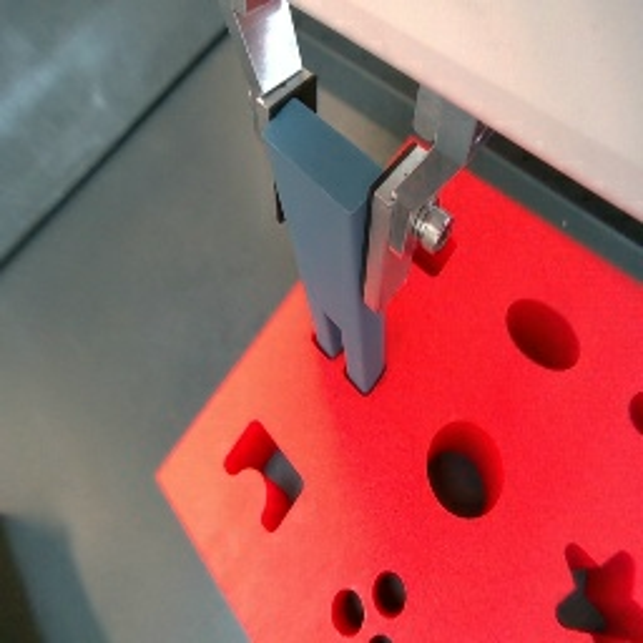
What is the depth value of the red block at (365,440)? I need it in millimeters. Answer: 202 mm
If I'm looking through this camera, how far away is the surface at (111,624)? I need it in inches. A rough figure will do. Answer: 10 in
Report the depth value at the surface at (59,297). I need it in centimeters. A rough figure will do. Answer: 34 cm
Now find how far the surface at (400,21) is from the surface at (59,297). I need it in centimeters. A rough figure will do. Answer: 36 cm
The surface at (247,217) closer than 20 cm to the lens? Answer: no
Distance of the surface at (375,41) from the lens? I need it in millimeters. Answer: 85 mm
